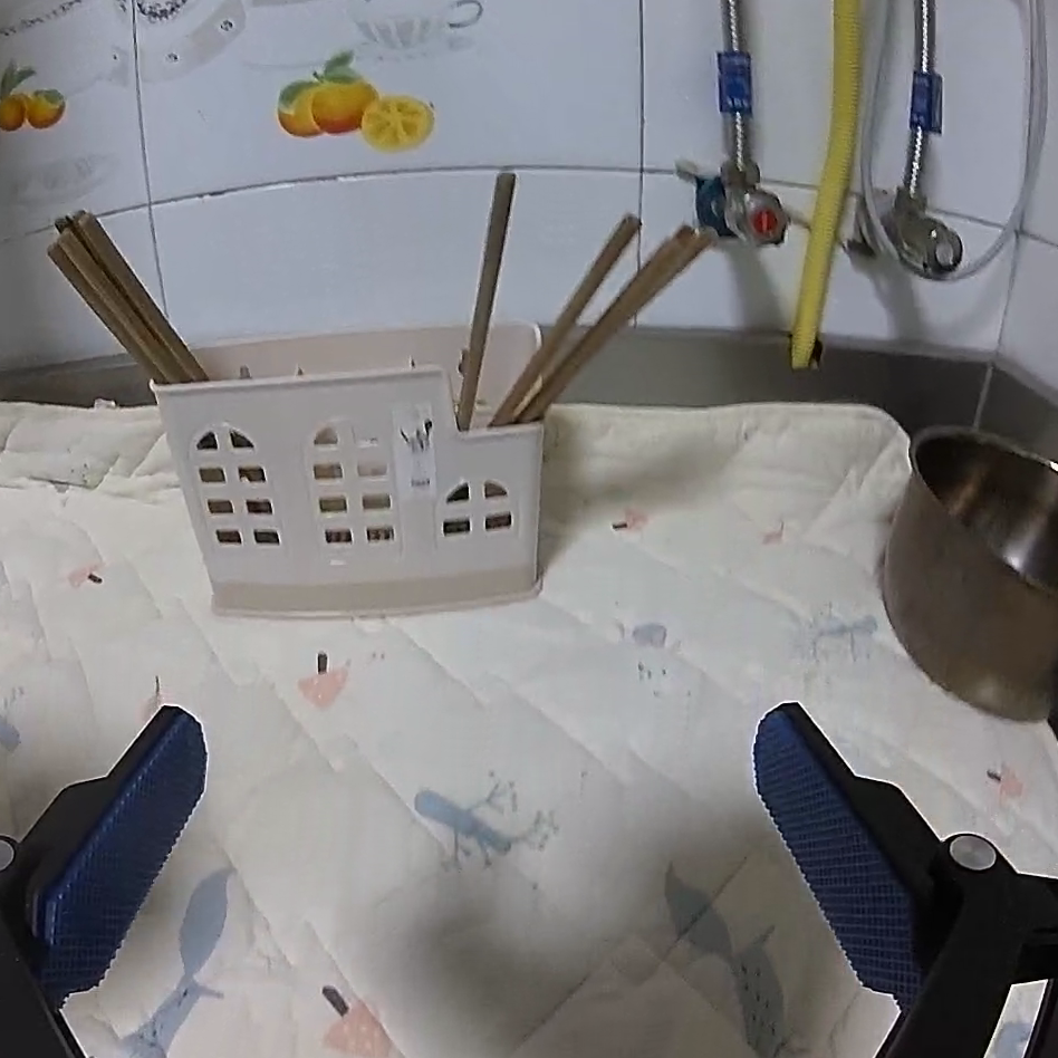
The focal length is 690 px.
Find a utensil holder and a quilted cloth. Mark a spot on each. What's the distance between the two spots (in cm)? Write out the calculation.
Utensil holder: pixel (337, 489), depth ≈ 33.9 cm
Quilted cloth: pixel (479, 932), depth ≈ 22.2 cm
Offset across the image ≈ 18.2 cm
Depth offset = 33.9 − 22.2 = 11.7 cm
Distance = √(offset across the image² + depth offset²) = √(18.2² + 11.7²) = 21.6 cm
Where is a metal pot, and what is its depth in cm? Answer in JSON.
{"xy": [1012, 579], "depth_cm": 24.4}
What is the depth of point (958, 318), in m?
0.434
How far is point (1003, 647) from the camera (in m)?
0.261
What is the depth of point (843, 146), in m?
0.351
